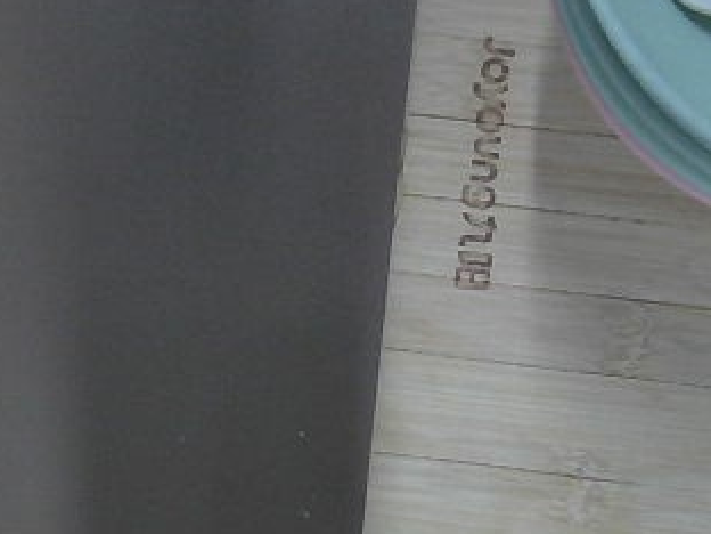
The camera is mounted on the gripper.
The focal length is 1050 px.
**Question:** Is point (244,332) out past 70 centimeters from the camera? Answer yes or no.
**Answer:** no

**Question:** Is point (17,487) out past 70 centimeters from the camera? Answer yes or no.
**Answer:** no

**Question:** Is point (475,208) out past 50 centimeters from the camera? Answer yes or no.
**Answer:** no

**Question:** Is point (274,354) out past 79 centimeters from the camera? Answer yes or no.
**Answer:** no

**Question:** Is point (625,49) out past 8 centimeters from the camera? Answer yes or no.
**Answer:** yes

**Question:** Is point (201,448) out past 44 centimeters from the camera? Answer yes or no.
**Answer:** no

